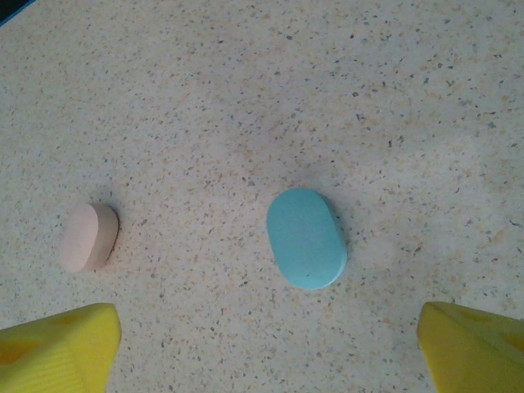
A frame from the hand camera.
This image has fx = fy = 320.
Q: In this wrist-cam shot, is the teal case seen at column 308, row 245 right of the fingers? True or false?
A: True
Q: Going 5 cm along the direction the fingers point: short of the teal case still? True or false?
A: True
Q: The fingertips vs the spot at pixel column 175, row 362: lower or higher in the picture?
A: Higher
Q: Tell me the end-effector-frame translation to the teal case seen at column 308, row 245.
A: Right by 2.4 cm / down by 3.1 cm / forward by 8.3 cm
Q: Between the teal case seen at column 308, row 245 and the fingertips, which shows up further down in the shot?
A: The fingertips
